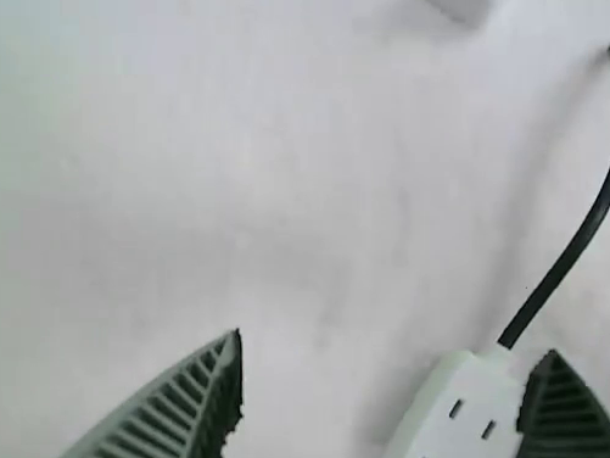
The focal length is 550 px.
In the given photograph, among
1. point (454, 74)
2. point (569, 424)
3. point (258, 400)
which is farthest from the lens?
point (454, 74)

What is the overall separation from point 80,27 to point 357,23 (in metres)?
0.112

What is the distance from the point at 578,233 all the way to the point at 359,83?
0.095 metres

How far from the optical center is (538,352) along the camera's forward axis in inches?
7.85

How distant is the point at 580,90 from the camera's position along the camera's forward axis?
0.710 feet

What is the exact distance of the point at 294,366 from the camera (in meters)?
0.200

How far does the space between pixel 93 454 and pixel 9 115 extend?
18.1 cm

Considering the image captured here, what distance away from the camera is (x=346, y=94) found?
0.218 metres

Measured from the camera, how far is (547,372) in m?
0.111

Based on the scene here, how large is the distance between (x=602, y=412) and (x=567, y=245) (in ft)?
0.336

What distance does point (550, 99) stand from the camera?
0.709 ft

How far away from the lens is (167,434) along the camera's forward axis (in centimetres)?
9.2

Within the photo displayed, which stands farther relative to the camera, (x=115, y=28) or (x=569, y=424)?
(x=115, y=28)

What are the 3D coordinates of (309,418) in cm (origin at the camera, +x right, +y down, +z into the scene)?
(0.2, 6.8, 19.6)

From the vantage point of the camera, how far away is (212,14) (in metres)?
0.225

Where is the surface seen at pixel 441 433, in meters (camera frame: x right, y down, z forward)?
(0.045, 0.067, 0.181)

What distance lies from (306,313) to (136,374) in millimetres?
67

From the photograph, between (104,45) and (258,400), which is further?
(104,45)

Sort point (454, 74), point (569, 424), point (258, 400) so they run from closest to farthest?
point (569, 424) < point (258, 400) < point (454, 74)

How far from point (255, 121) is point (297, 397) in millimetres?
107

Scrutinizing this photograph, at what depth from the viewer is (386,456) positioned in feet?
0.629

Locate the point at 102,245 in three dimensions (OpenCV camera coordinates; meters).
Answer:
(-0.078, 0.006, 0.210)

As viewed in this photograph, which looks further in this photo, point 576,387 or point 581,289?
point 581,289
